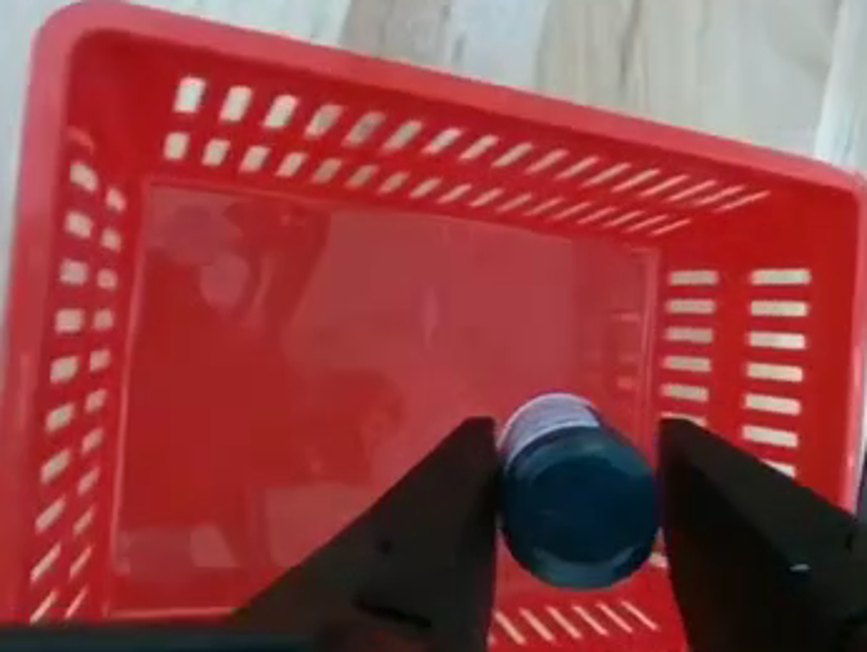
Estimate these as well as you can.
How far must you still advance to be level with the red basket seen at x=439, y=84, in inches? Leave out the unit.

1.3

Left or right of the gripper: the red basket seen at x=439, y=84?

left

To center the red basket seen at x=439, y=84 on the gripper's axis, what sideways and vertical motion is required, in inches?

left: 0.8, then up: 1.8

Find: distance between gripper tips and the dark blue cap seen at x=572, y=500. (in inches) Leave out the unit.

0.6

